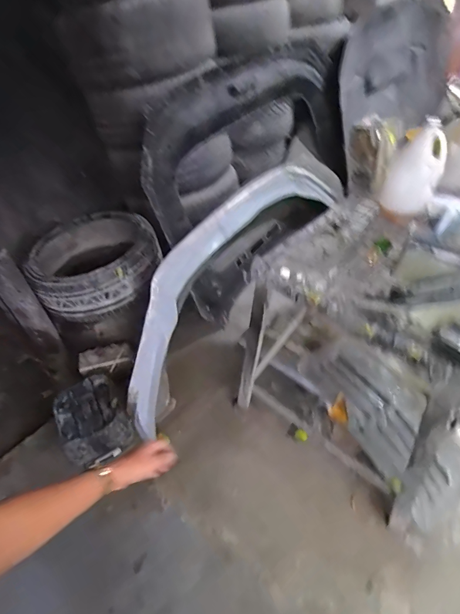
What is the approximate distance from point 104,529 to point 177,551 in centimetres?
29.5

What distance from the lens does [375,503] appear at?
130.0 centimetres

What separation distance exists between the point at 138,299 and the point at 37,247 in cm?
70.6

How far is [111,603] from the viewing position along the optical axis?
3.924 feet

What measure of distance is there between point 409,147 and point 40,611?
198.0 centimetres

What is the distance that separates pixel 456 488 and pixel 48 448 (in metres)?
1.474

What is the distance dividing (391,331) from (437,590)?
3.167 feet

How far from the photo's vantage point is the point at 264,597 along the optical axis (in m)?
1.179

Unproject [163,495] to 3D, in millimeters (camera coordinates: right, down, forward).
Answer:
(-265, 759, 1437)

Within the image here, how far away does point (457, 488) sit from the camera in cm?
118.4

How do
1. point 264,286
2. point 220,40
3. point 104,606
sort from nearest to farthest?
point 264,286
point 104,606
point 220,40

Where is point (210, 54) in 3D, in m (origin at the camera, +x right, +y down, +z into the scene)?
(-0.101, -1.329, 1.883)

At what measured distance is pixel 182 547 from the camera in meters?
1.311

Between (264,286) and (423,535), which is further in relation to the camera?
(423,535)

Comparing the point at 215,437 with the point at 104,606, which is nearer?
the point at 104,606

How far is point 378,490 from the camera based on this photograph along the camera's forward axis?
4.305 feet

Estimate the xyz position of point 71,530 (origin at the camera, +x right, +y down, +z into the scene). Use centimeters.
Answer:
(-59.4, 83.6, 133.7)

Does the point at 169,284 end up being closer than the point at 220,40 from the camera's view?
Yes

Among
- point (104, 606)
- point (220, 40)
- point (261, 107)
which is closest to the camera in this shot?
point (104, 606)

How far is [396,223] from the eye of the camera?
4.453ft

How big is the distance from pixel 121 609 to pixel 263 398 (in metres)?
0.880

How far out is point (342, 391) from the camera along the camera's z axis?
55.66 inches

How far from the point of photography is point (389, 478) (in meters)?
1.246
